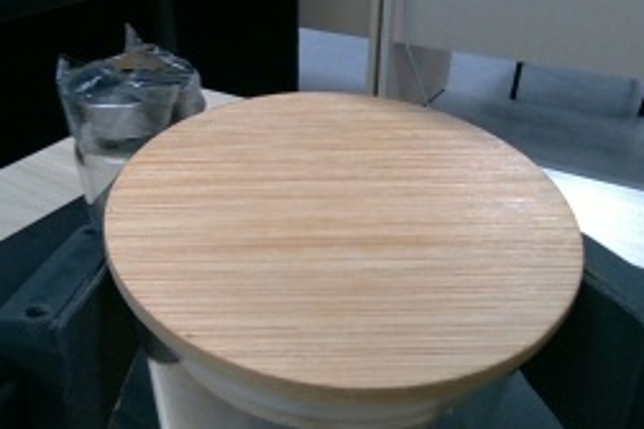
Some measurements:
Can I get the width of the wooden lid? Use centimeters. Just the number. 5
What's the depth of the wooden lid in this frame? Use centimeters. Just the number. 6
